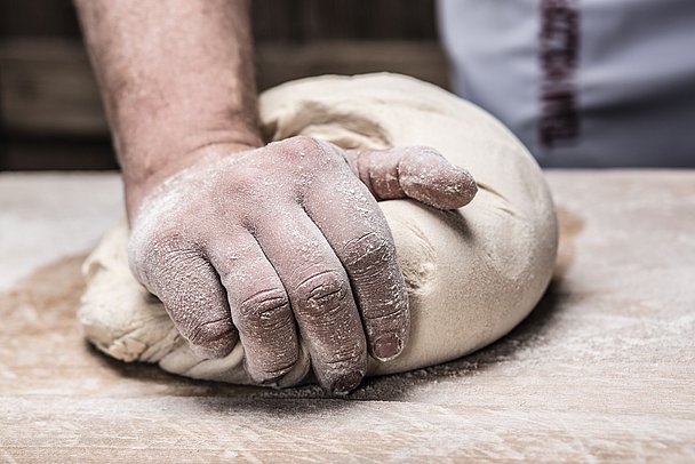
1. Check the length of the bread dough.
270 millimeters
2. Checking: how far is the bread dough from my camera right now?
741 millimeters
